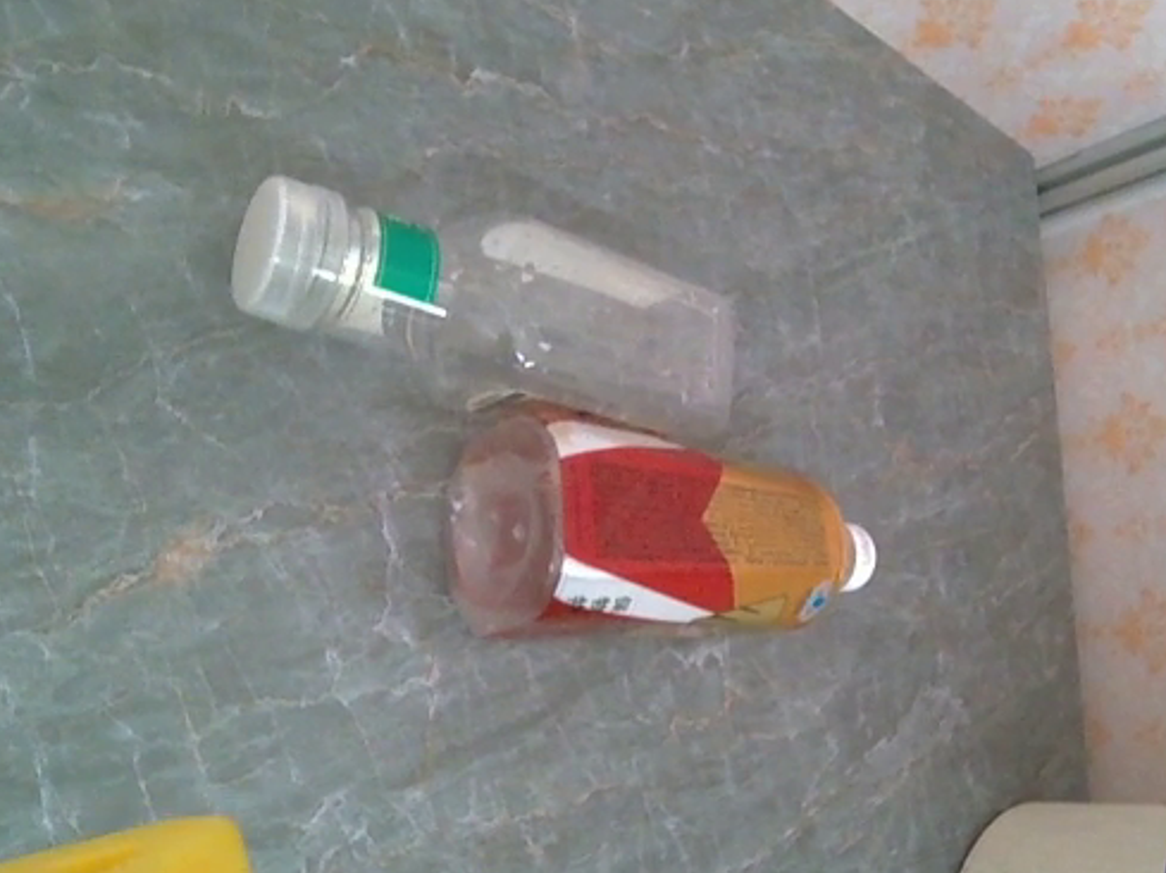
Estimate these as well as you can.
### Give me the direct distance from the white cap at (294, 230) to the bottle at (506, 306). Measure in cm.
around 6.3 centimetres

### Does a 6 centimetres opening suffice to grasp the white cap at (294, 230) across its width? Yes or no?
yes

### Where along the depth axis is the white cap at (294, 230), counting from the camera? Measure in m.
around 0.249 metres

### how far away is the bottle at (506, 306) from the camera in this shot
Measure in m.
around 0.285 metres

